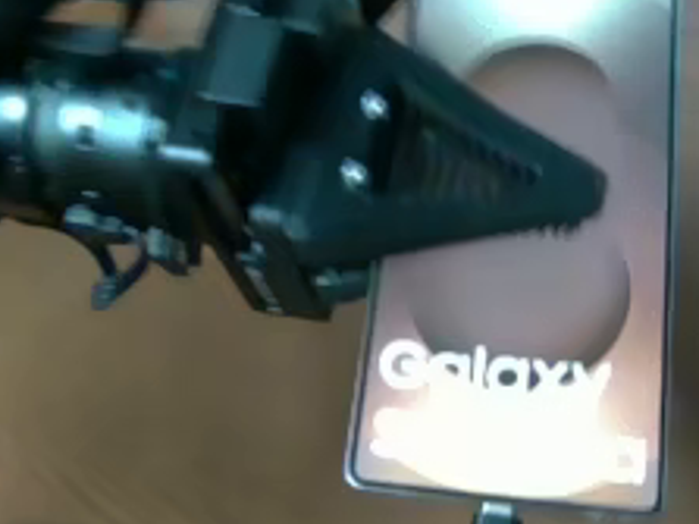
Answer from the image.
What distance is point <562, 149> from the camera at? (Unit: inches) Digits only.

10.5

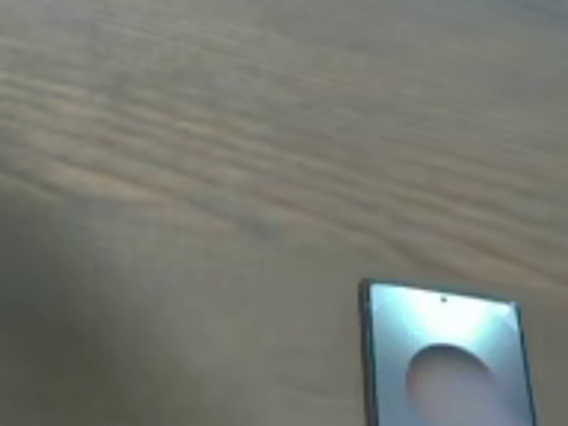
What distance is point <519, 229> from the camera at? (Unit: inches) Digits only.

20.6

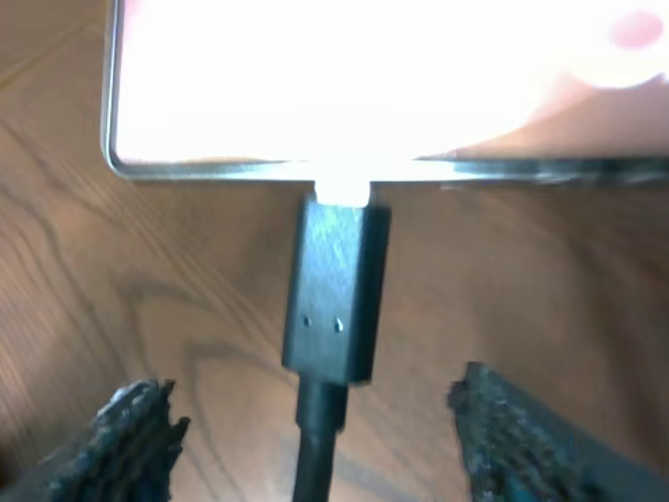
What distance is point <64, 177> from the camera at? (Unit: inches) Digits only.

18.6

